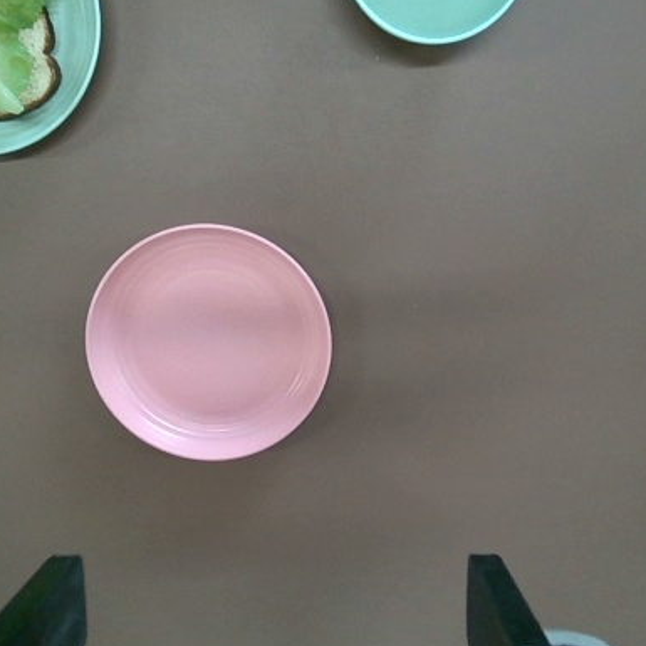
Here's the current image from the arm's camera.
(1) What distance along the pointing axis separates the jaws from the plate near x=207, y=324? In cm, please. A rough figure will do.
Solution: 39 cm
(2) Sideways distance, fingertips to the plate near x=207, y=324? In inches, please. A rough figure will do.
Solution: Left 3 in
